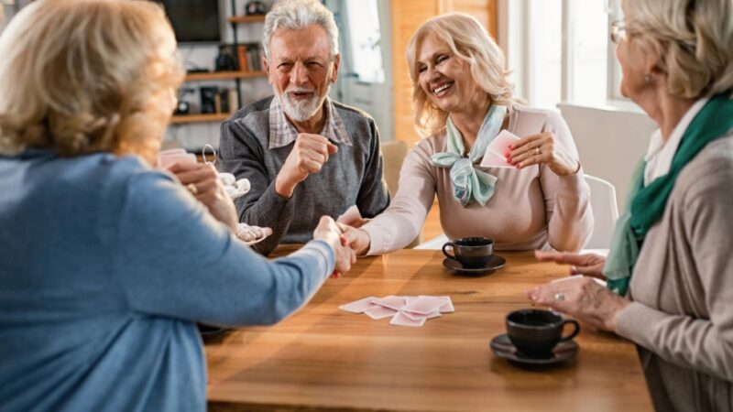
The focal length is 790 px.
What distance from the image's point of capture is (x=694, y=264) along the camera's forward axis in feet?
4.55

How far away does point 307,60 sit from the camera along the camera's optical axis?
265 cm

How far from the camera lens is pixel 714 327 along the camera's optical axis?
1321 mm

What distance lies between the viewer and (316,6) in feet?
8.71

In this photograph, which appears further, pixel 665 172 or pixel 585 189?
pixel 585 189

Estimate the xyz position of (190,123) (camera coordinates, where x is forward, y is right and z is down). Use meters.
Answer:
(8.86, -1.97, -0.92)

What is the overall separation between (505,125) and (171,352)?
60.8 inches

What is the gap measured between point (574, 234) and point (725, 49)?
0.95m

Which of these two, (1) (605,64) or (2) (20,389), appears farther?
(1) (605,64)

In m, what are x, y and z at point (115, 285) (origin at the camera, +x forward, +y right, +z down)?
(1.11, -0.35, 0.11)

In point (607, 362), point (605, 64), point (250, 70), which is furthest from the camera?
point (250, 70)

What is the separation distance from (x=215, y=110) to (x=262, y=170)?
606cm

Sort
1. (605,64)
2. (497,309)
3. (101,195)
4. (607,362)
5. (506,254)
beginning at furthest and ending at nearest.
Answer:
(605,64), (506,254), (497,309), (607,362), (101,195)

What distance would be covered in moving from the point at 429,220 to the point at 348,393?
4.76m

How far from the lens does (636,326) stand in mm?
1416

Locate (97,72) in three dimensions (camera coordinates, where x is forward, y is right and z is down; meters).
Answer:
(1.11, -0.38, -0.19)

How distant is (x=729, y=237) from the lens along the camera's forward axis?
51.4 inches

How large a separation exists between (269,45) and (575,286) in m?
1.54

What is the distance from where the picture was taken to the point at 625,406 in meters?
1.20

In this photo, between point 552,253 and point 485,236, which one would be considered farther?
point 485,236

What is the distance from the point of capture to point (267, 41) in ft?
8.91

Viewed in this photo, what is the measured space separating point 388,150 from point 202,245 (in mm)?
2518

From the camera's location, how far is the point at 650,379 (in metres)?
1.52
